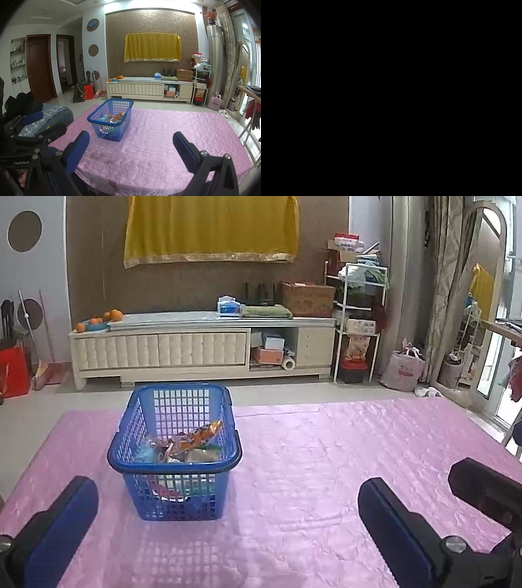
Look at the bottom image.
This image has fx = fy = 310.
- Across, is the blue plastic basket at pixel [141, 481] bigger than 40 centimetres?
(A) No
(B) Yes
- A
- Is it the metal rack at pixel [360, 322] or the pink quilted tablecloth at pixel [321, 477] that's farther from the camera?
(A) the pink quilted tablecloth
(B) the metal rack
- B
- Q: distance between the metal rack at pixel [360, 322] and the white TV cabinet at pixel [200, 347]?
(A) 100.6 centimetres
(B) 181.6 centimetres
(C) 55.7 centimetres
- A
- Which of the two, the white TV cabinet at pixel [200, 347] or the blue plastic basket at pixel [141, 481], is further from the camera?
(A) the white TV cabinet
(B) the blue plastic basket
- A
